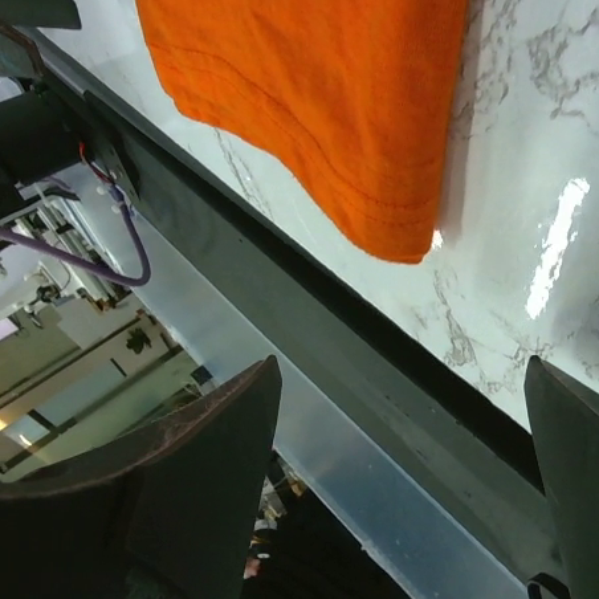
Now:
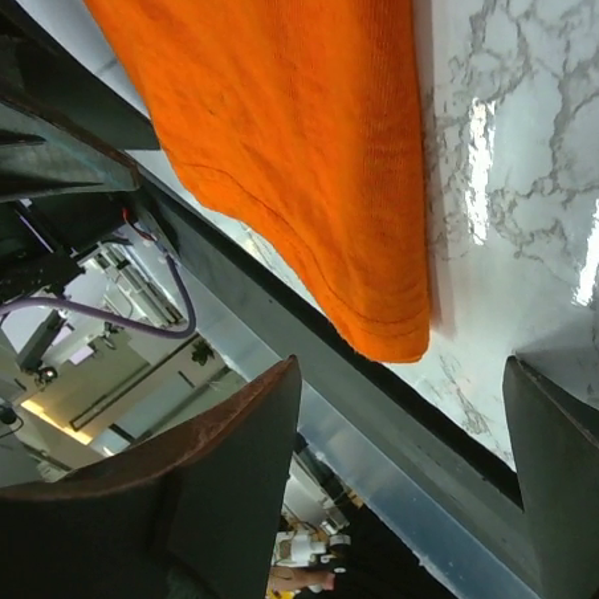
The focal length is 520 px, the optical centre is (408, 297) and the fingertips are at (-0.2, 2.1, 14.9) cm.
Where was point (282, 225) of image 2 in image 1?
[283, 115]
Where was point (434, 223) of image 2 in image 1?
[461, 91]
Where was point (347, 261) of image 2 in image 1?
[363, 131]
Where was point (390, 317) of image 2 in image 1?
[401, 198]
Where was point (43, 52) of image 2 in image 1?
out of view
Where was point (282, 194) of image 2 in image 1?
[291, 69]
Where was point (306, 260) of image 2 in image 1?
[307, 151]
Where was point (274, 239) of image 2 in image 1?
[270, 135]
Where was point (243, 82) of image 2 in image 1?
out of view
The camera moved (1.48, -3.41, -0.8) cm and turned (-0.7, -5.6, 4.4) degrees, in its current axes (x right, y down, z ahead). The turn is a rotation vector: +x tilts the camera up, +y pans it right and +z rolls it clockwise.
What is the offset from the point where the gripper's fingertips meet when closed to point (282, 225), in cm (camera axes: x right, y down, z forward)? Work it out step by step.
Same point in image 1: (283, 115)
Lens distortion: small
With the camera's turn undone = (283, 115) rotated by (0.7, 5.6, -4.4) degrees = (322, 120)
Parallax in y = 120 - 225 = -105 px
Pixels from centre = 120 - 297 = -177 px
Depth = (focal length * move down - pixels from centre * move ahead) / parallax = (520 * (-3.41) - (-177) * (-0.8)) / (-105) = (-1773.2 - 141.6) / (-105) = -1914.8 / (-105) = 18.2 cm
Right of the camera = (x - centre x) * depth / focal length = (282 - 408) * 18.2 / 520 = -4.4 cm
Down from the camera = (y - centre y) * depth / focal length = (225 - 297) * 18.2 / 520 = -2.5 cm
Offset = (right, down, depth) - fingertips = (-4.4, -2.5, 18.2) - (-0.2, 2.1, 14.9) = (-4.2, -4.6, 3.3) cm
If I closed now, would that point be between the fingertips? no
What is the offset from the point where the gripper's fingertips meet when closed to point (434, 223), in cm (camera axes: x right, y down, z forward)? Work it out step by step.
Same point in image 1: (461, 91)
Lens distortion: small
With the camera's turn undone = (461, 91) rotated by (0.7, 5.6, -4.4) degrees = (497, 75)
Parallax in y = 75 - 223 = -148 px
Pixels from centre = 75 - 297 = -222 px
Depth = (focal length * move down - pixels from centre * move ahead) / parallax = (520 * (-3.41) - (-222) * (-0.8)) / (-148) = (-1773.2 - 177.6) / (-148) = -1950.8 / (-148) = 13.2 cm
Right of the camera = (x - centre x) * depth / focal length = (434 - 408) * 13.2 / 520 = 0.7 cm
Down from the camera = (y - centre y) * depth / focal length = (223 - 297) * 13.2 / 520 = -1.9 cm
Offset = (right, down, depth) - fingertips = (0.7, -1.9, 13.2) - (-0.2, 2.1, 14.9) = (0.9, -4.0, -1.7) cm
If I closed now, would that point be between the fingertips? no
